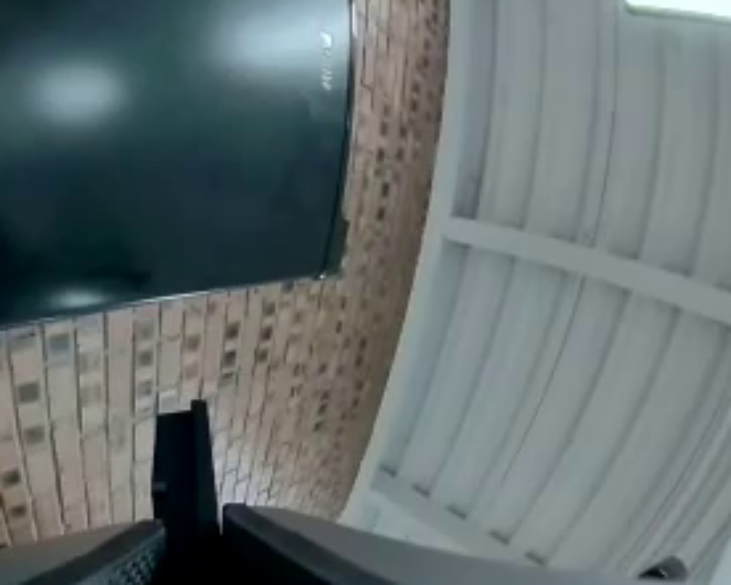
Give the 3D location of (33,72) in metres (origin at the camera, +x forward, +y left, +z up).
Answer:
(0.149, 0.163, 0.127)

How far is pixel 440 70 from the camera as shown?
1.549 metres

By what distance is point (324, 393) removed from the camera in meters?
1.420

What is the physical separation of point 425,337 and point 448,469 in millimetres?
756

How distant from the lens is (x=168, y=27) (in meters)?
0.215

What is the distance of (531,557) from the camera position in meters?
2.060

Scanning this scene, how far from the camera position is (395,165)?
1402 mm

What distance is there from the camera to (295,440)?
4.485ft

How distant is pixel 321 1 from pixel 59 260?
1.073 feet

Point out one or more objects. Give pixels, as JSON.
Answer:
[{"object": "thin dark strip", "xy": [186, 459]}]

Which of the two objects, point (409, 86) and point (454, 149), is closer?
point (409, 86)

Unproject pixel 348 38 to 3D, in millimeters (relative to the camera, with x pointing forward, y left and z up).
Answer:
(379, 0, 250)

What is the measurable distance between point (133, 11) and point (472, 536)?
2600mm

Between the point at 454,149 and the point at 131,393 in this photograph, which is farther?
the point at 454,149

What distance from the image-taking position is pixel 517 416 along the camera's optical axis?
2.065 m

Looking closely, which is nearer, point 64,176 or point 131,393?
point 64,176

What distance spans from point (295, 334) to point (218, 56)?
0.955 meters

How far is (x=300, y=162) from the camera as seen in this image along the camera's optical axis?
358 mm
